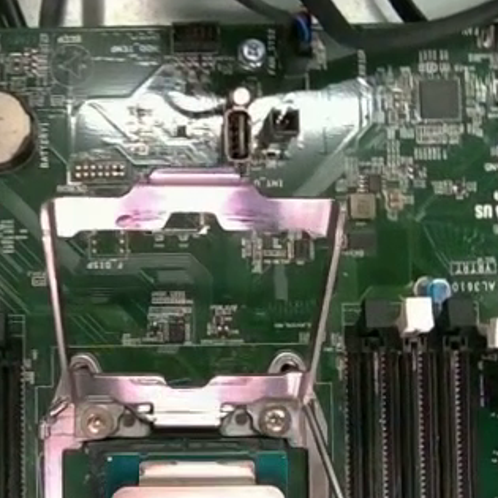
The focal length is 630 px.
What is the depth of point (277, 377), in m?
0.169
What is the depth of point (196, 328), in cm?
17.1
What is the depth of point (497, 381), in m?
0.154
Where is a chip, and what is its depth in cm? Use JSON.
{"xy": [440, 103], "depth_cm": 17.4}
